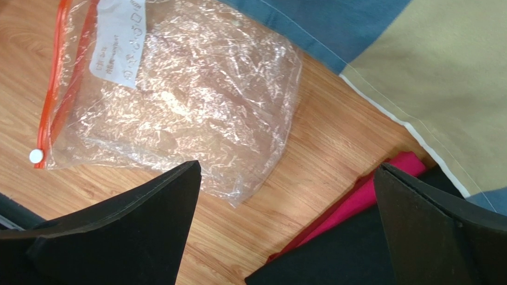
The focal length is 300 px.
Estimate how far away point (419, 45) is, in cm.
23.1
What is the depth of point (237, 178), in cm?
37.0
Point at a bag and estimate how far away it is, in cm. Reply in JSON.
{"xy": [173, 82], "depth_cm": 36.3}
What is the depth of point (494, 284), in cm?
6.3
